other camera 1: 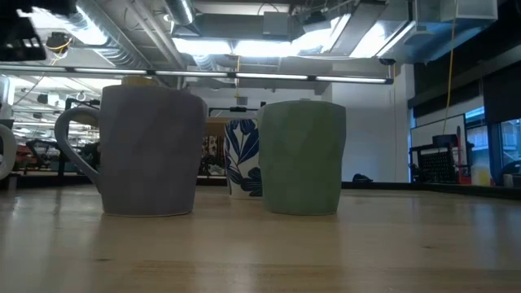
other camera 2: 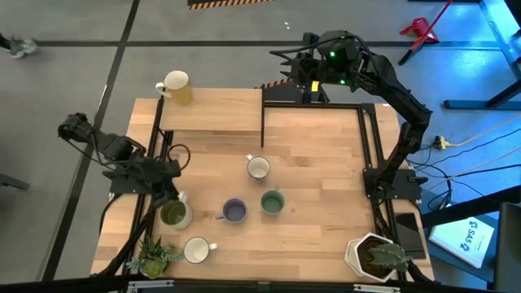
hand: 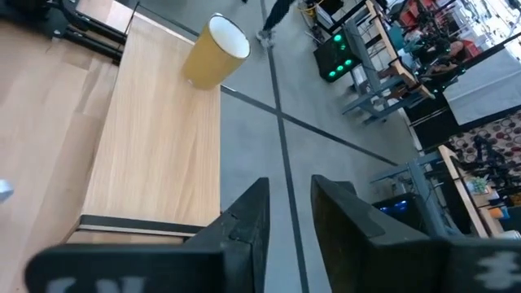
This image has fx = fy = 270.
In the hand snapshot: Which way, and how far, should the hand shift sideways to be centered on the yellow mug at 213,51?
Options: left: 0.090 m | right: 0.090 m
left: 0.090 m
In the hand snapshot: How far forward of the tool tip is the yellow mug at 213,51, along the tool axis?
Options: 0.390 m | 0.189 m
0.390 m
